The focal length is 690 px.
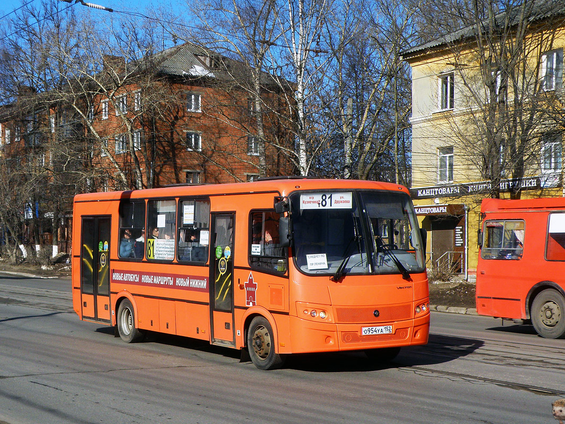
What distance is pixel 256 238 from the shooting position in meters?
9.44

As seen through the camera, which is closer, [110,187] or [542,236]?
[542,236]

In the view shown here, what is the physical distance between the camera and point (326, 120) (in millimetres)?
30212

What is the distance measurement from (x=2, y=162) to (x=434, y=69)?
92.0 ft

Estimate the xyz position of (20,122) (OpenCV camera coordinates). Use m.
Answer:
(-18.27, -6.23, 48.11)

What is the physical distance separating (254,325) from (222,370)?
74 cm

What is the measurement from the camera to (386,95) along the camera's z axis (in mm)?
36660

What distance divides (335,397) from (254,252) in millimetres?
2651

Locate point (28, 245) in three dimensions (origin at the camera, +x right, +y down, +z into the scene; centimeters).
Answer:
(-1696, 224, 4596)

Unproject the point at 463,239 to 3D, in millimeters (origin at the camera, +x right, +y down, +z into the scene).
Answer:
(7302, 1125, 28070)

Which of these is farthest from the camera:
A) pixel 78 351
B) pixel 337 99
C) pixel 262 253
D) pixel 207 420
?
pixel 337 99

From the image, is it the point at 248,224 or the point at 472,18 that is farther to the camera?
the point at 472,18

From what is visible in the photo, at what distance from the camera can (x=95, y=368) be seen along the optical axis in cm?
935

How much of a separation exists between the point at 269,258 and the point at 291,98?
21.8 meters

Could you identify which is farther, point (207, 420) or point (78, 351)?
point (78, 351)

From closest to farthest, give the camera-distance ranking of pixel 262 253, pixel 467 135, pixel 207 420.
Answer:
pixel 207 420 < pixel 262 253 < pixel 467 135

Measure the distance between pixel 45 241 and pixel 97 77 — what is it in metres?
22.1

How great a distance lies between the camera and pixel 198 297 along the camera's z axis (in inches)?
413

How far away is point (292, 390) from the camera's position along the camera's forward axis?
7.83 meters

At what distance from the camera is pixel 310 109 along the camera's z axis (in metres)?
29.5

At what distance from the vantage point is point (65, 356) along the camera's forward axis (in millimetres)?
10408

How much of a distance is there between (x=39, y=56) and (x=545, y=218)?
31.1m

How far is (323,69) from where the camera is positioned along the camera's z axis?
97.0 ft
